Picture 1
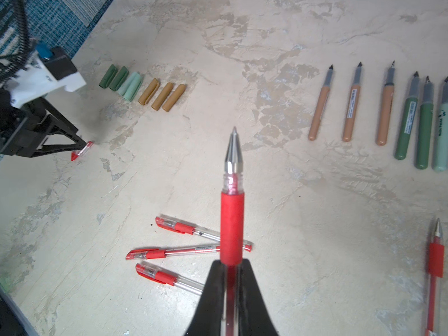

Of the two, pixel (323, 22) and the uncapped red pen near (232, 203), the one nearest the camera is the uncapped red pen near (232, 203).
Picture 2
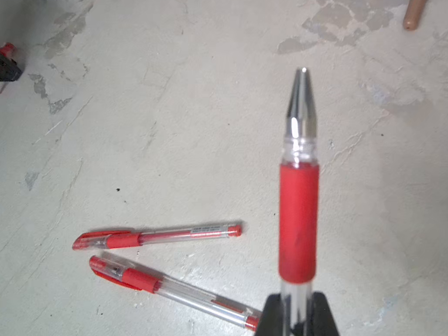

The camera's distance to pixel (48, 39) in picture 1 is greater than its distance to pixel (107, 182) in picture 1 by 0.18 m.
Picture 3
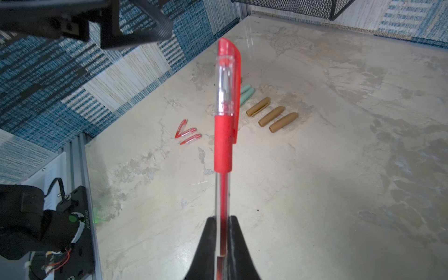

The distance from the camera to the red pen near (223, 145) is 0.08 m.
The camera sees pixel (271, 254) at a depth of 0.22 m.
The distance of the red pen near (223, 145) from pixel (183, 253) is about 0.25 m.
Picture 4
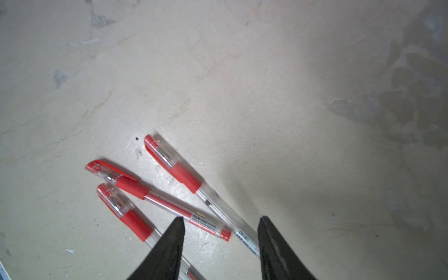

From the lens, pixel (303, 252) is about 0.14 m away.
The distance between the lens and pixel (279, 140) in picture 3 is 0.30 m.
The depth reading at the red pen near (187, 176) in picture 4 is 0.14 m.
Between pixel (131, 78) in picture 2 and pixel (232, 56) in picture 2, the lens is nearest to pixel (232, 56) in picture 2.
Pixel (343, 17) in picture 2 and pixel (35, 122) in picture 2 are 0.32 m apart.
